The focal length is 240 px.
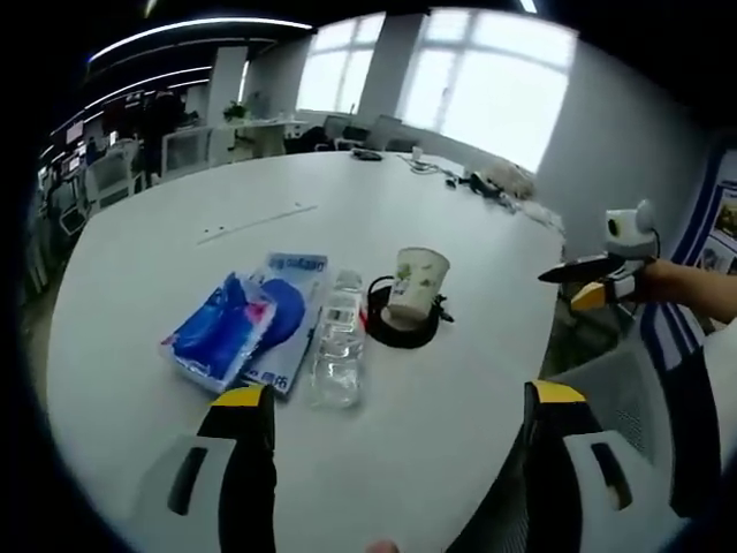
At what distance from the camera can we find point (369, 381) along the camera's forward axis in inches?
9.79

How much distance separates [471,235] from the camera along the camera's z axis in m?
0.62

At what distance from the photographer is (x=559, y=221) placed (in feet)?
3.45

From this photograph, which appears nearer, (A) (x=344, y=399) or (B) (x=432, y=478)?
(B) (x=432, y=478)

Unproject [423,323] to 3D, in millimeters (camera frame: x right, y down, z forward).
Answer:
(41, 52, 316)

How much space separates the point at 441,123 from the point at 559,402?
8.970 feet

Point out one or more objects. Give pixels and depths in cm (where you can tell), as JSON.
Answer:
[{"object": "blue tissue pack", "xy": [219, 338], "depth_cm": 19.2}, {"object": "thin white strip", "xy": [257, 222], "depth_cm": 44.2}, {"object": "flat blue packet", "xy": [282, 317], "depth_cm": 26.9}, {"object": "paper cup", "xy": [412, 285], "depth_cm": 29.7}, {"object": "clear plastic bottle", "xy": [337, 341]}, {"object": "table", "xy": [150, 248]}]

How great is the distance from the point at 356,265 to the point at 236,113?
359.9cm

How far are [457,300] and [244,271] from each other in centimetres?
34.6

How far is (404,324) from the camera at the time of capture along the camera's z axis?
1.010 ft

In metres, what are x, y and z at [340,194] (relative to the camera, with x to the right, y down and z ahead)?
(-0.145, -0.250, 0.640)

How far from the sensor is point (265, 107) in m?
3.75

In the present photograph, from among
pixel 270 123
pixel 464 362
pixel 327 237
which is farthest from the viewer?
pixel 270 123

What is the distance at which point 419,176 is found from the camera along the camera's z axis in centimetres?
100.8

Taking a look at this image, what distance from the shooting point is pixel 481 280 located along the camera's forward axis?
457 millimetres

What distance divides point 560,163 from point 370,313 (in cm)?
218.4

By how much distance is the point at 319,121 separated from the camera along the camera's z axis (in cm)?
313.8

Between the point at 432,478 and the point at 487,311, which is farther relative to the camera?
the point at 487,311
